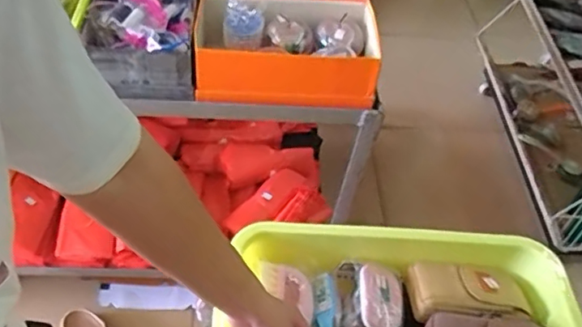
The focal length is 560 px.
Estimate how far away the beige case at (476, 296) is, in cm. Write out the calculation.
Edges: (407, 294), (520, 287)
Physical size ≈ 17.4 cm
Apparent size = √((520 - 407)² + (294 - 287)²) = 113 px
Distance = focal length · physical size / apparent size = 560 · 17.4 / 113 = 86.2 cm
